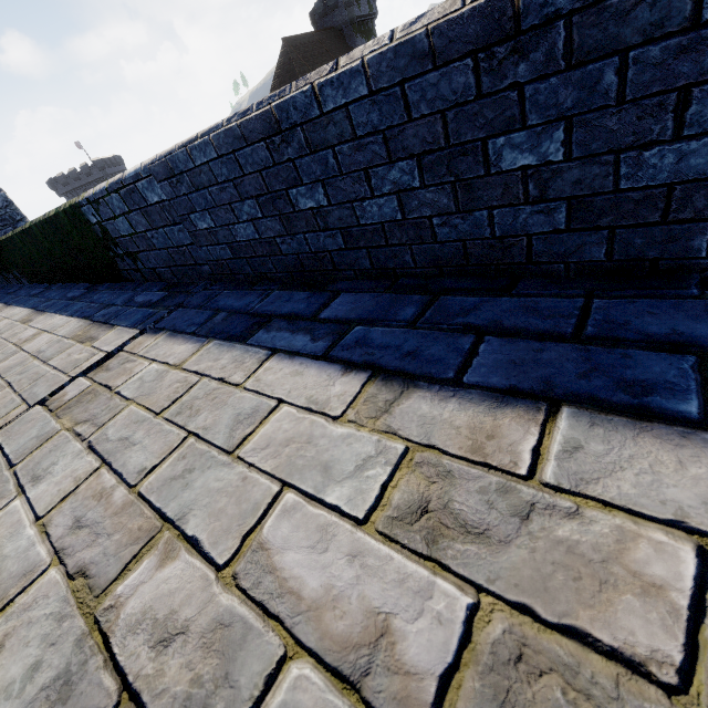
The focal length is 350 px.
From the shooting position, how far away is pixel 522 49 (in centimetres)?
112

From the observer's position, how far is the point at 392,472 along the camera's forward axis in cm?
106

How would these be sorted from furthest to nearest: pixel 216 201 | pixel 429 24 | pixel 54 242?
pixel 54 242, pixel 216 201, pixel 429 24

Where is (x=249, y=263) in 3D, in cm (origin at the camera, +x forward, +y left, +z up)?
(273, 81, 70)

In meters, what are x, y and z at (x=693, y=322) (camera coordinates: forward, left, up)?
(1.09, -1.04, 0.10)

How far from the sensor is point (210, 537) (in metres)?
1.06

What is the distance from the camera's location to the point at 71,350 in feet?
10.1

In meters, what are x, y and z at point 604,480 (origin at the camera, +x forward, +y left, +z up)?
(0.83, -0.59, -0.30)

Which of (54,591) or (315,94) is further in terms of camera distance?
(315,94)

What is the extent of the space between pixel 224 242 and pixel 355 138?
152cm

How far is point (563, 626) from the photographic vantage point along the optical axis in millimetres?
671

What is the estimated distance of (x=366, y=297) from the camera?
198cm

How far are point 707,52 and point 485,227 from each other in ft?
2.47

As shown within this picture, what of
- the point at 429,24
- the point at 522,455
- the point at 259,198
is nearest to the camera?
the point at 522,455

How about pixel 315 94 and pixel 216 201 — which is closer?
pixel 315 94

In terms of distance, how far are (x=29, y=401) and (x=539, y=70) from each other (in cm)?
336

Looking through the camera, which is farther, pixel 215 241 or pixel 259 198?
pixel 215 241

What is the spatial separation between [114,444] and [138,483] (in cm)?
40

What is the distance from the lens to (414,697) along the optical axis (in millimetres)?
659

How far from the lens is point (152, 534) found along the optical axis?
1185mm

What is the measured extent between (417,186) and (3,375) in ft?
12.8

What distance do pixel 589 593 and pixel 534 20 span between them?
59.9 inches

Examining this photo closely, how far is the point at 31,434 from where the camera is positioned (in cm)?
203
